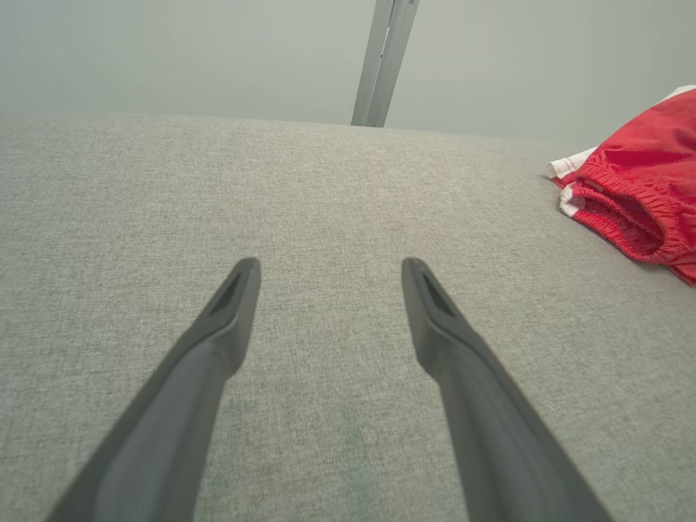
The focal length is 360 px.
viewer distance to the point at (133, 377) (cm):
13.6
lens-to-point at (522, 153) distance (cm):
42.1
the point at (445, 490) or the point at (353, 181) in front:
point at (445, 490)
